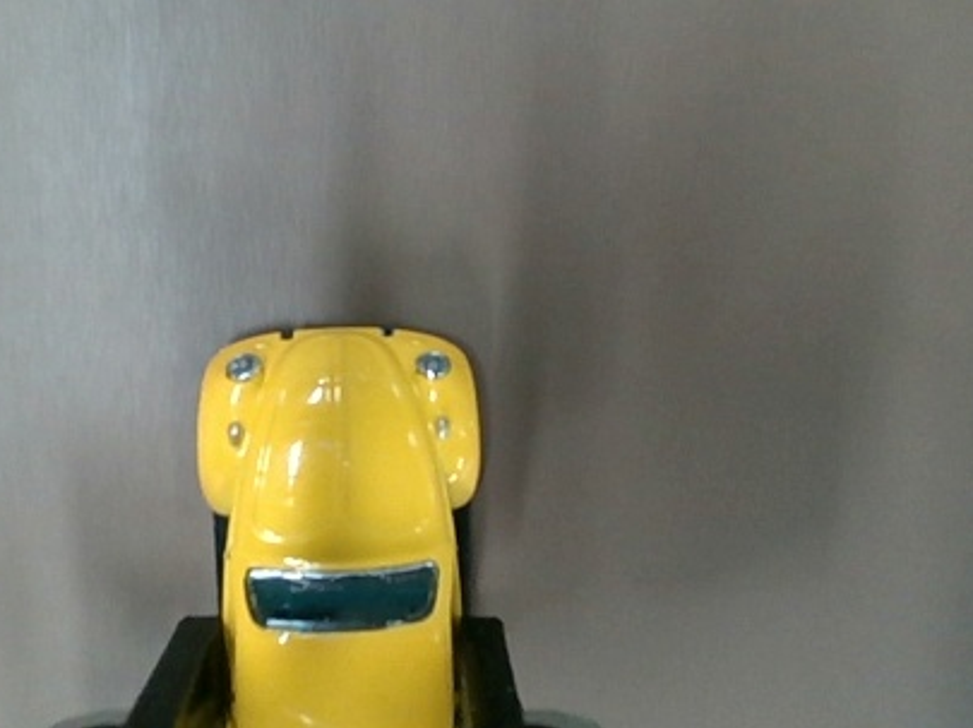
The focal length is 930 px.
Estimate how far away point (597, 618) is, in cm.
17.7
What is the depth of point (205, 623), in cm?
15.8
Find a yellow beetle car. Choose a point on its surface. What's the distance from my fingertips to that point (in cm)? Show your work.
Where the fingertips would meet: at (338, 667), depth ≈ 16.4 cm
Yellow beetle car: at (337, 436), depth ≈ 14.5 cm
Forward = object depth − fingertip depth = 14.5 − 16.4 = -1.9 cm
Right of the fingertips ≈ 0.1 cm
Down from the fingertips ≈ -4.3 cm
Total distance = √(forward² + right² + down²) = √((-1.9)² + 0.1² + (-4.3)²) = 4.7 cm
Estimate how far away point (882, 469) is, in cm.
17.6
